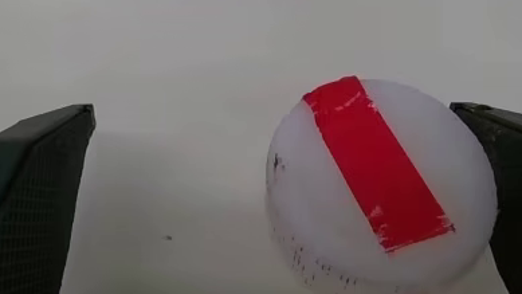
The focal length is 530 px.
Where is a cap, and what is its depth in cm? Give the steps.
Position in the image: (383, 189)
Opposite edges: (267, 192), (495, 192)
Size in the image = 495 - 267 = 228 px
Physical size: about 3.4 cm
Distance = focal length * physical size / size in the image = 530 * 3.4 / 228 = 7.9 cm
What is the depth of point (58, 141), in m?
0.080
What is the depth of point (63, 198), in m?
0.081
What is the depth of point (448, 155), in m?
0.081
